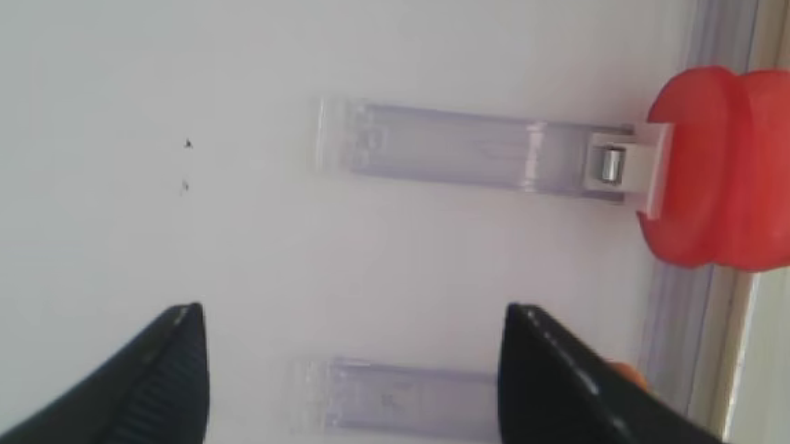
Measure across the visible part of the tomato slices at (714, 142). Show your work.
Actual span ~ 7.3 cm
Opposite edges: (714, 66), (714, 264)
Apparent span = 264 - 66 = 198 px
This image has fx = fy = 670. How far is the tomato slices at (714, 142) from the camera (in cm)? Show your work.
Distance from the camera = focal length * actual span / apparent span = 670 * 7.3 / 198 = 24.7 cm
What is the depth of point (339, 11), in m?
0.31
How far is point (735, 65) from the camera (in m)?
0.31
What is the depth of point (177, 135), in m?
0.32
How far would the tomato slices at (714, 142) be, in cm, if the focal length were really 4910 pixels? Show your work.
Distance from the camera = focal length * actual span / apparent span = 4910 * 7.3 / 198 = 181.0 cm
